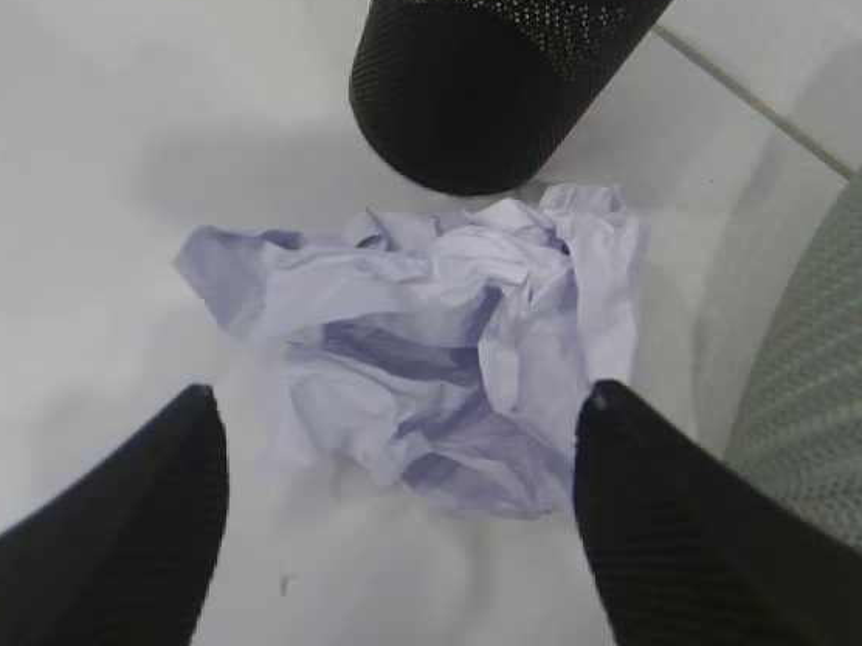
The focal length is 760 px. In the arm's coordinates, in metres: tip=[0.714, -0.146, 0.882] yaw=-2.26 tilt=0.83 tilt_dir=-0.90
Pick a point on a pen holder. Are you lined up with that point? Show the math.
Pen holder: pixel (527, 28)
Spot straight below the gripper: (329, 455)
Gap right in the picture ≈ 0.040 m
Gap up in the picture ≈ 0.098 m
Picture right, in the arm's axes = (cos(yaw), sin(yaw)) = (cos(-2.26), sin(-2.26)) = (-0.636, -0.772)
Picture up, in the arm's axes = (-sin(yaw), cos(yaw)) = (0.772, -0.636)
Move = gap right * picture right + gap up * picture up = 0.040 * (-0.636, -0.772) + 0.098 * (0.772, -0.636) = (0.050, -0.093) m
New position = tip + move = (0.714, -0.146) + (0.050, -0.093) = (0.764, -0.239) m
Length of the move = sqrt(0.050^2 + (-0.093)^2) = 0.106 m
Lined up (within 0.02 m)? 0.106 >= 0.02, so no
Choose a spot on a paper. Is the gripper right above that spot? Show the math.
Paper: pixel (434, 353)
Spot straight below the gripper: (329, 455)
Gap right in the picture ≈ 0.027 m
Gap up in the picture ≈ 0.026 m
Picture right, in the arm's axes = (cos(yaw), sin(yaw)) = (cos(-2.26), sin(-2.26)) = (-0.636, -0.772)
Picture up, in the arm's axes = (-sin(yaw), cos(yaw)) = (0.772, -0.636)
Move = gap right * picture right + gap up * picture up = 0.027 * (-0.636, -0.772) + 0.026 * (0.772, -0.636) = (0.003, -0.037) m
New position = tip + move = (0.714, -0.146) + (0.003, -0.037) = (0.717, -0.183) m
Length of the move = sqrt(0.003^2 + (-0.037)^2) = 0.037 m
Lined up (within 0.02 m)? 0.037 >= 0.02, so no
